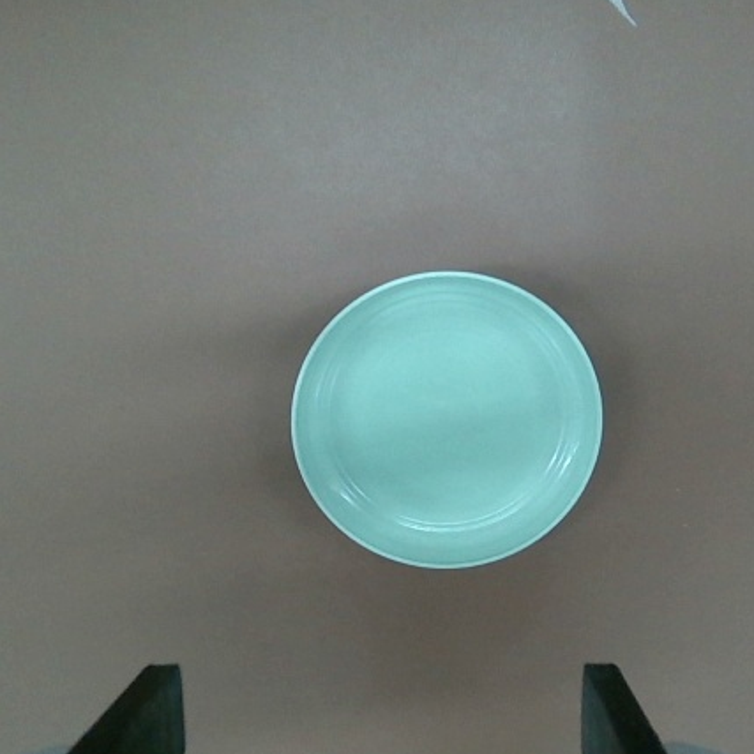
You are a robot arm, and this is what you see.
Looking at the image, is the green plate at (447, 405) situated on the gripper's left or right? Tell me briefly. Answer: Right, as far as I can tell.
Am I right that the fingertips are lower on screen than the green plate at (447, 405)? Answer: Yes.
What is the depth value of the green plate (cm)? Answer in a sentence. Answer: That's 45.2 centimetres.
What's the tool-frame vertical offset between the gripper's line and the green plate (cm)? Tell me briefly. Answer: Roughly 4.7 centimetres up.
